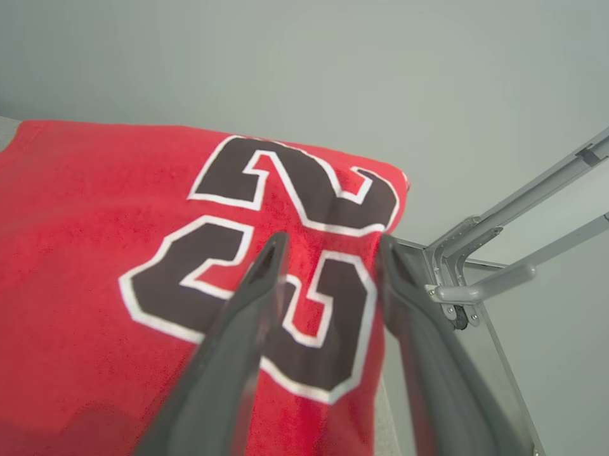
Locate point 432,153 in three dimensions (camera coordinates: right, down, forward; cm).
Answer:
(26.0, -15.3, 61.0)

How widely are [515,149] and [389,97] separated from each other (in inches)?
12.75

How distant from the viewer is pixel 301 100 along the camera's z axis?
0.49 meters

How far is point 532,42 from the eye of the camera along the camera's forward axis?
42.0 cm

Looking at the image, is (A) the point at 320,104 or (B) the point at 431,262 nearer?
(A) the point at 320,104

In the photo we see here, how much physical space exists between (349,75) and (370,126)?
106 mm

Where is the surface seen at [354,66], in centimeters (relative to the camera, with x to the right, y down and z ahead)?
(7.5, -24.2, 45.5)

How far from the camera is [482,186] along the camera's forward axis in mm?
708

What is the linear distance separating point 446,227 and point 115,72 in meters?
0.78

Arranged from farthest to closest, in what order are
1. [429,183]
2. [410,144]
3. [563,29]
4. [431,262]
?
[431,262]
[429,183]
[410,144]
[563,29]

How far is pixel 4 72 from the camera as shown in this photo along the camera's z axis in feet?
1.41

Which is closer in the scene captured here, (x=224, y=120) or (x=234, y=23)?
(x=234, y=23)

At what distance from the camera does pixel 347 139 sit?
563 mm

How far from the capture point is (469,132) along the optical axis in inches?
22.38

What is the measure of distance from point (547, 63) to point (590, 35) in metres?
0.06

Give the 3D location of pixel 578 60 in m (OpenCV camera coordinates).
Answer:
(0.414, -0.255, 0.416)

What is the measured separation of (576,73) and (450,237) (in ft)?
1.45

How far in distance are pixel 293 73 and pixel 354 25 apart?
0.11m

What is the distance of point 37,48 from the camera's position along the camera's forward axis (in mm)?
406

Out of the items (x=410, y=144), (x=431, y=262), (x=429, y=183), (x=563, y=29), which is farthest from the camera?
(x=431, y=262)

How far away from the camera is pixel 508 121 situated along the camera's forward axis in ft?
1.81

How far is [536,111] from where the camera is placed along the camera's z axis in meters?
0.52

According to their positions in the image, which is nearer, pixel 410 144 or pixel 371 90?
pixel 371 90
